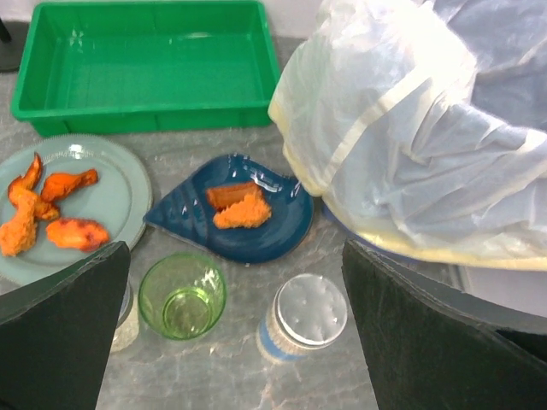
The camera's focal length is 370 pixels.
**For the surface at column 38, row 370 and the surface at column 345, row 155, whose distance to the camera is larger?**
the surface at column 345, row 155

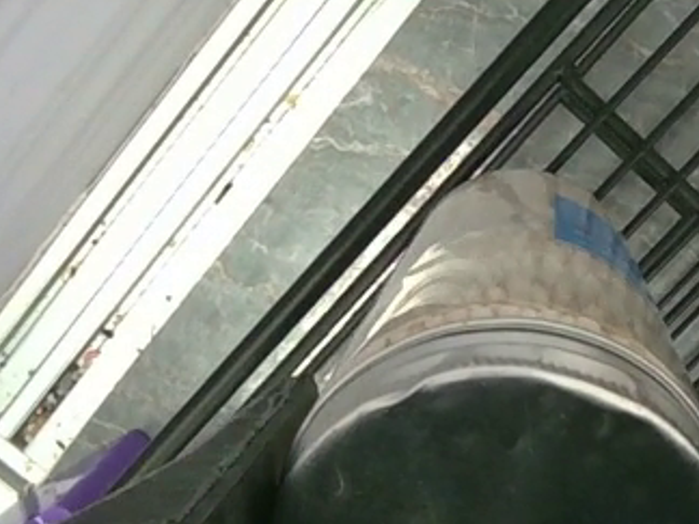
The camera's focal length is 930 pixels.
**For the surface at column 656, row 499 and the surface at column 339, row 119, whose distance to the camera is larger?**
the surface at column 339, row 119

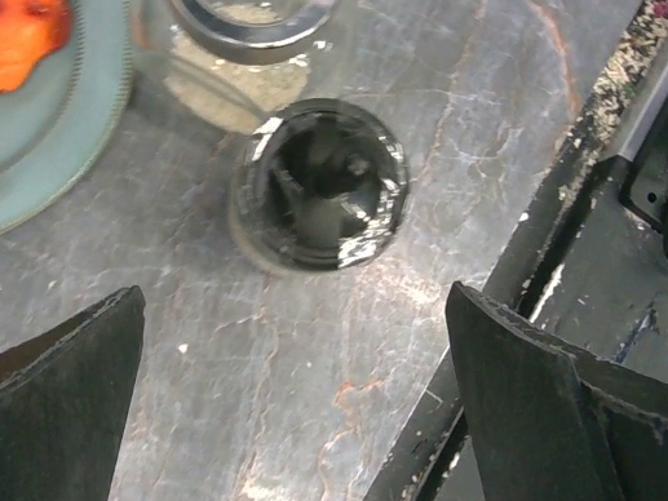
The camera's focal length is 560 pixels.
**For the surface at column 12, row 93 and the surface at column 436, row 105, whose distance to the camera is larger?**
the surface at column 436, row 105

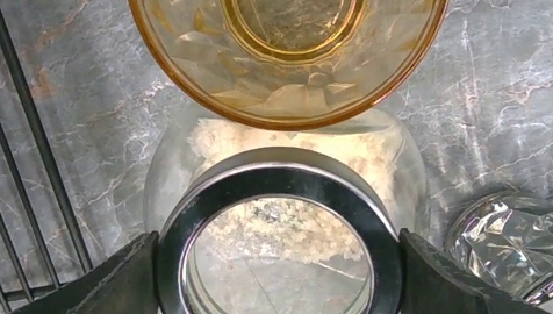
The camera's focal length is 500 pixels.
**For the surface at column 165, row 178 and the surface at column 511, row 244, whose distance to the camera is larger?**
the surface at column 165, row 178

